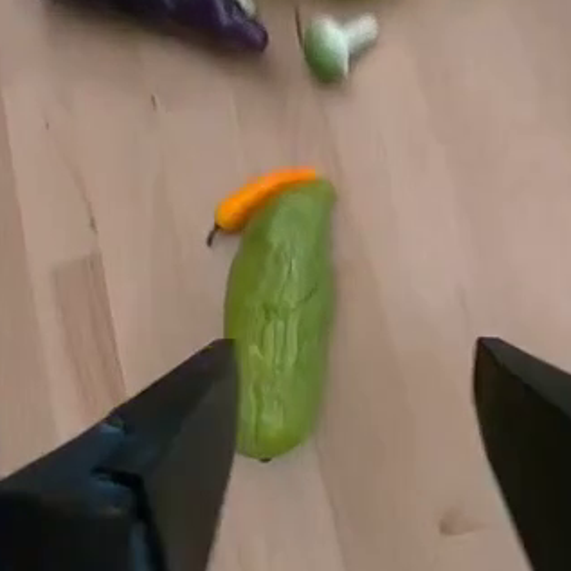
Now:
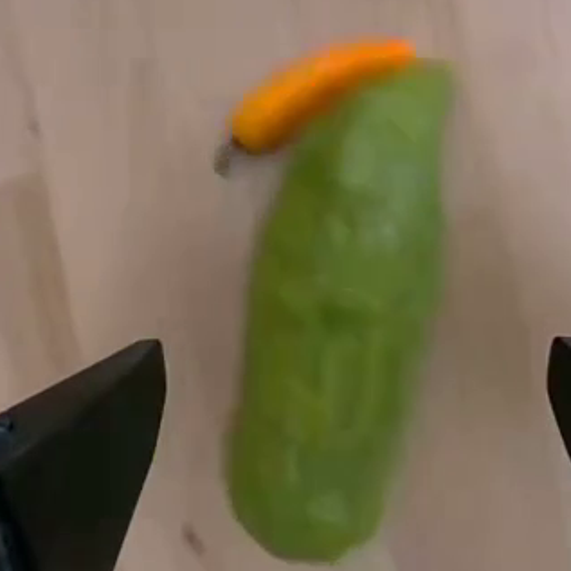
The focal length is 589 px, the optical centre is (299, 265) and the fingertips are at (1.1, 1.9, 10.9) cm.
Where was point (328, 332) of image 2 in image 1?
[267, 320]
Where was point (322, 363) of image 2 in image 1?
[265, 336]
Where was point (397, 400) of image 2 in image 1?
[310, 357]
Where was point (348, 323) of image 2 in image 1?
[278, 313]
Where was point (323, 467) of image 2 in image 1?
[267, 392]
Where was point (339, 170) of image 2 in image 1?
[270, 236]
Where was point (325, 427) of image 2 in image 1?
[267, 369]
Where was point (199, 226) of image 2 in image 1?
[195, 278]
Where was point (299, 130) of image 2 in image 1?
[250, 218]
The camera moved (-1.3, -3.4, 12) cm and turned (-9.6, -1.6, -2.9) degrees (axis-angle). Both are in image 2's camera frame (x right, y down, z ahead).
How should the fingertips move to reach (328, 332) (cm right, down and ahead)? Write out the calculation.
Match in image 1: (267, 320)
Lens distortion: small
With the camera's turn undone = (267, 320) rotated by (9.6, 1.6, 2.9) degrees = (283, 220)
Disparity in y = 220 − 332 = -112 px
Pixels from centre = 220 − 265 = -45 px
Depth = (focal length × move down − pixels from centre × move ahead) ÷ disparity = (589 × (-3.4) − (-45) × 12) ÷ (-112) = (-2002.6 − (-540)) ÷ (-112) = -1462.6 ÷ (-112) = 13.1 cm
Right of the camera = (x − centre x) × depth ÷ focal length = (328 − 299) × 13.1 ÷ 589 = 0.6 cm
Down from the camera = (y − centre y) × depth ÷ focal length = (332 − 265) × 13.1 ÷ 589 = 1.5 cm
From the fingertips = (right, down, depth) − fingertips = (0.6, 1.5, 13.1) − (1.1, 1.9, 10.9) = (-0.5, -0.4, 2.2) cm
If I closed now, would that point be between the fingertips? no
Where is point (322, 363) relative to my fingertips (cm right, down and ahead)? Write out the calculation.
Match in image 1: (265, 336)
Lens distortion: small
With the camera's turn undone = (265, 336) rotated by (9.6, 1.6, 2.9) degrees = (281, 236)
Disparity in y = 236 − 363 = -127 px
Pixels from centre = 236 − 265 = -29 px
Depth = (focal length × move down − pixels from centre × move ahead) ÷ disparity = (589 × (-3.4) − (-29) × 12) ÷ (-127) = (-2002.6 − (-348)) ÷ (-127) = -1654.6 ÷ (-127) = 13.0 cm
Right of the camera = (x − centre x) × depth ÷ focal length = (322 − 299) × 13.0 ÷ 589 = 0.5 cm
Down from the camera = (y − centre y) × depth ÷ focal length = (363 − 265) × 13.0 ÷ 589 = 2.2 cm
From the fingertips = (right, down, depth) − fingertips = (0.5, 2.2, 13.0) − (1.1, 1.9, 10.9) = (-0.6, 0.3, 2.1) cm
If I closed now, would that point be between the fingertips? no
